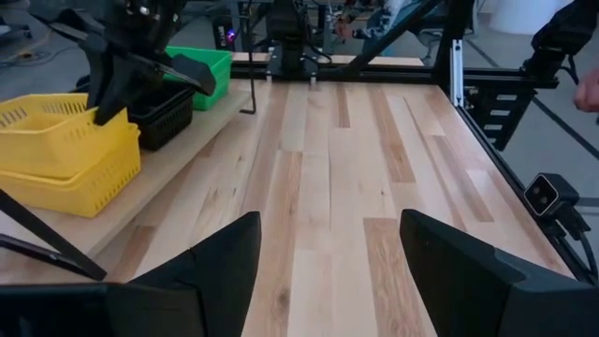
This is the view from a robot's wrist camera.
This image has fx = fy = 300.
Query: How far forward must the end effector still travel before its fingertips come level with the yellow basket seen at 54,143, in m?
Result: ~0.171 meters
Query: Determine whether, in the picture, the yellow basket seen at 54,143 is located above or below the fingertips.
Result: above
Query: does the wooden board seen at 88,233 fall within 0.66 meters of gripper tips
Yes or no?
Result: yes
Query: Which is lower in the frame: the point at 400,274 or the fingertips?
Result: the point at 400,274
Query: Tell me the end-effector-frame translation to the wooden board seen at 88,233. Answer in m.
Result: 0.238 meters left, 0.115 meters down, 0.179 meters forward
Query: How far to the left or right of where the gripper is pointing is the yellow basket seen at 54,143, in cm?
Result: 23.9 centimeters left
